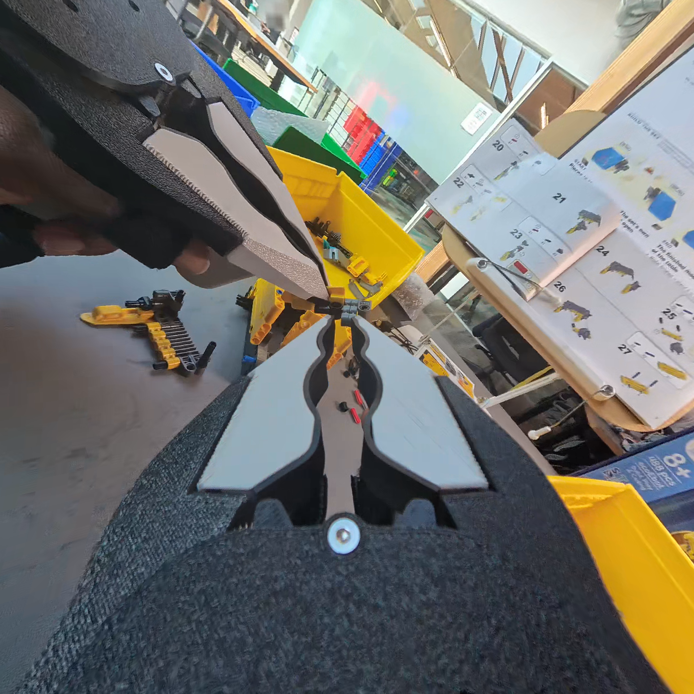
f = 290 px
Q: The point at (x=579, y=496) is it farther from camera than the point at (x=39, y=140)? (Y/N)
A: Y
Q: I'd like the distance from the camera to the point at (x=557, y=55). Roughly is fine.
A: 288 centimeters
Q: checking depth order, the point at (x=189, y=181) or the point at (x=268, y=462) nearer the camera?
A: the point at (x=268, y=462)
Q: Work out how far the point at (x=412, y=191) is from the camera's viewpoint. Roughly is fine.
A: 464 centimeters
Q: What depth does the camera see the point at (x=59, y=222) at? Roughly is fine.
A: 13 centimeters
